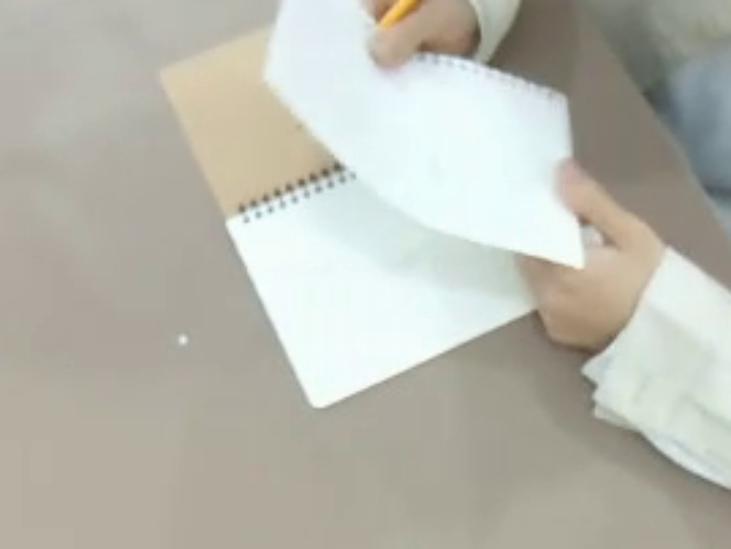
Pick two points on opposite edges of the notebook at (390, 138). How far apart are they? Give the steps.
Real size ≈ 20.3 cm
Opposite edges: (226, 217), (518, 78)
Apparent size = √((518 - 226)² + (217 - 78)²) = 323 px
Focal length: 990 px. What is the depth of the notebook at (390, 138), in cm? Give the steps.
Distance from the camera = focal length × real size / apparent size = 990 × 20.3 / 323 = 62.2 cm
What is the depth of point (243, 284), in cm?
60.0
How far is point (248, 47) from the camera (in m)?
0.657
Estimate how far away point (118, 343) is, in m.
0.588
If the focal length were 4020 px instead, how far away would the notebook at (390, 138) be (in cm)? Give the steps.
Distance from the camera = focal length × real size / apparent size = 4020 × 20.3 / 323 = 252.7 cm
